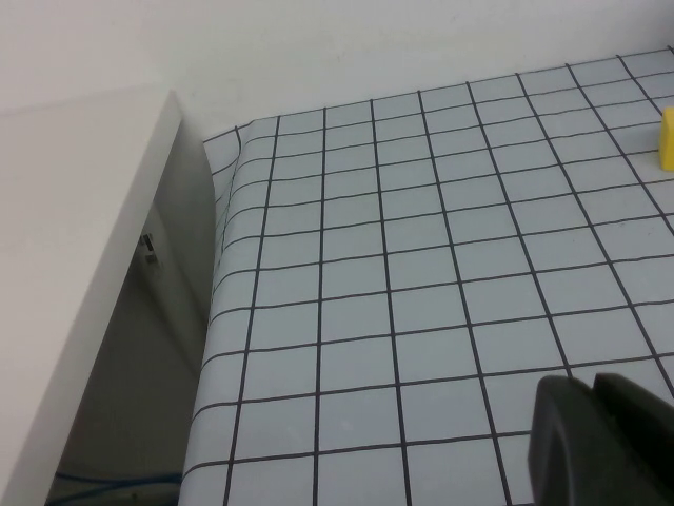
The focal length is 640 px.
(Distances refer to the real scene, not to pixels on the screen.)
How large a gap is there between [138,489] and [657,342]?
0.569m

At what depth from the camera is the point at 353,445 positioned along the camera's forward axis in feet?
1.149

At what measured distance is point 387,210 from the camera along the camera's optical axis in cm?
51.1

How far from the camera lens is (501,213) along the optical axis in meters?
0.485

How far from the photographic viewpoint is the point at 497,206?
19.38 inches

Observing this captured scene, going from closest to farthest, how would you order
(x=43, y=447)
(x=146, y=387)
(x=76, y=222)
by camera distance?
(x=43, y=447)
(x=76, y=222)
(x=146, y=387)

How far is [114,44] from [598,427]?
60.7 cm

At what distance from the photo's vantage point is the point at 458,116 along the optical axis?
1.981 ft

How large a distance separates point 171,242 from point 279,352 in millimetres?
331

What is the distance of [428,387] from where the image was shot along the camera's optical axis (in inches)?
14.61

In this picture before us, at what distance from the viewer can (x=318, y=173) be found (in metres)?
0.568

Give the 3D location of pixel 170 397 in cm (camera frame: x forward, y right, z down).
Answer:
(75.0, -19.7, 16.2)

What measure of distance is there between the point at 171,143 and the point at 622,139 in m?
0.400

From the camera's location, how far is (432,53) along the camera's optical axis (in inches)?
24.54

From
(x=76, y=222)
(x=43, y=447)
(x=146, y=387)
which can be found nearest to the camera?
(x=43, y=447)

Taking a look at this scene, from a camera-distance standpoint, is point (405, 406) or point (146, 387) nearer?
point (405, 406)

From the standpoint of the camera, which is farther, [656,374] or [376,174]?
[376,174]

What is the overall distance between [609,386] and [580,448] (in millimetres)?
22

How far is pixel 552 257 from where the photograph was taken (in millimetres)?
439

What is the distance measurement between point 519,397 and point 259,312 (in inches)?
7.17

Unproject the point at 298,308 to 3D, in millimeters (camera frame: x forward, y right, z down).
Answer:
(440, -28, 34)

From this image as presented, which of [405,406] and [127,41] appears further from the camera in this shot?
[127,41]

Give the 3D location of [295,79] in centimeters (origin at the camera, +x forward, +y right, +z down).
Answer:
(63.2, -4.3, -17.6)
